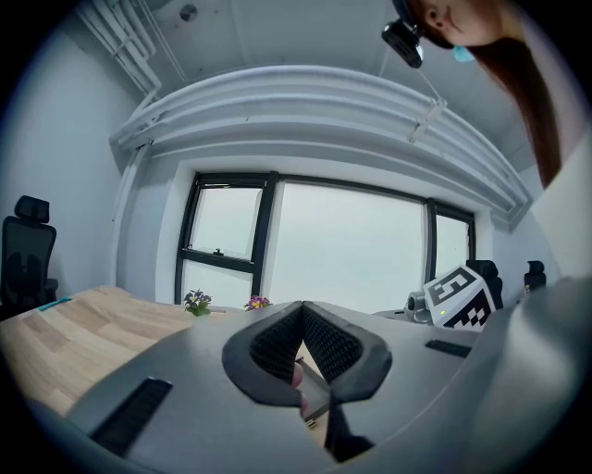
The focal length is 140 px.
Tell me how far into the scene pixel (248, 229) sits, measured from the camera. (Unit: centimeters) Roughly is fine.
Depth: 128 cm.

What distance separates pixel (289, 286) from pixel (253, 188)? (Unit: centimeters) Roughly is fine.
Estimated: 100 cm.

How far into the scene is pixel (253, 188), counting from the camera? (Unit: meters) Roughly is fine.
Its depth is about 1.30 m.

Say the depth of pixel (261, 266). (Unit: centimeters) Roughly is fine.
Roughly 115 cm.

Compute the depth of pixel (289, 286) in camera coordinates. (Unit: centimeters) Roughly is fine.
122 cm.

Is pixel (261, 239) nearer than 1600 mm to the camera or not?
Yes

